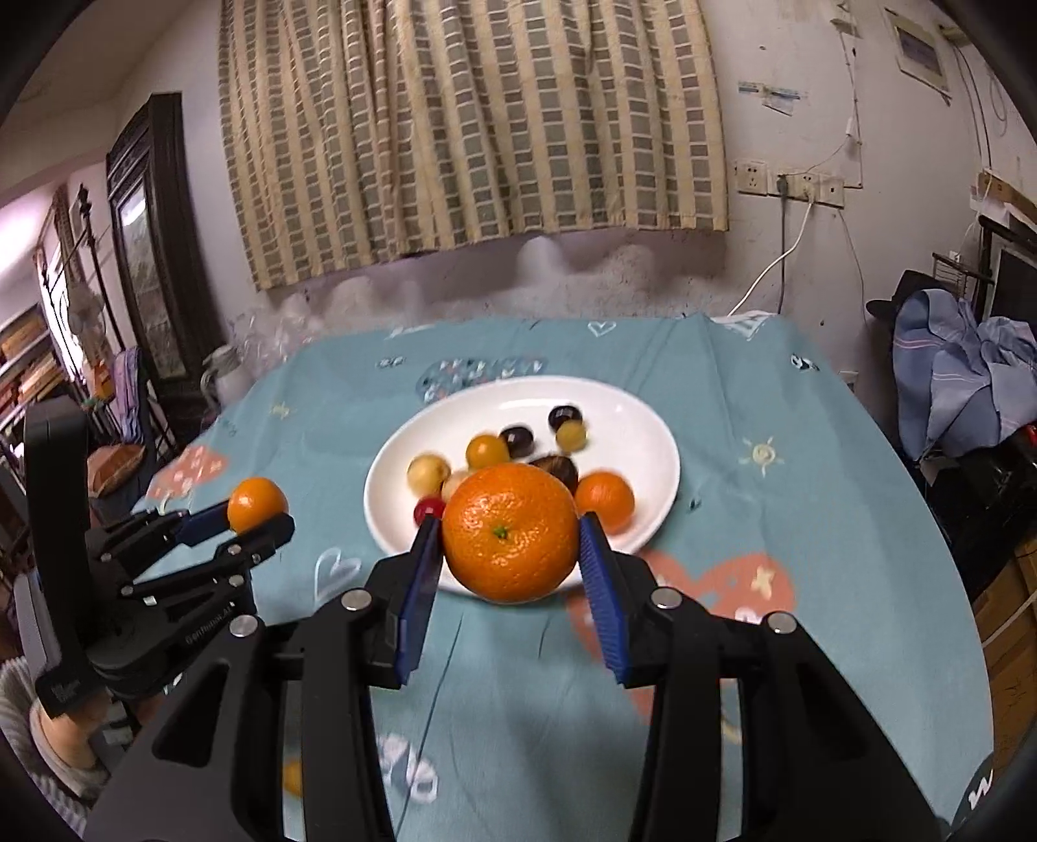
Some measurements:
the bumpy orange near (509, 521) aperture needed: 1.6 in.
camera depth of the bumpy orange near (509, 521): 4.3 in.
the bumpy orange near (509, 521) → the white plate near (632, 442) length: 10.0 in.
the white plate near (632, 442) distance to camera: 13.4 in.
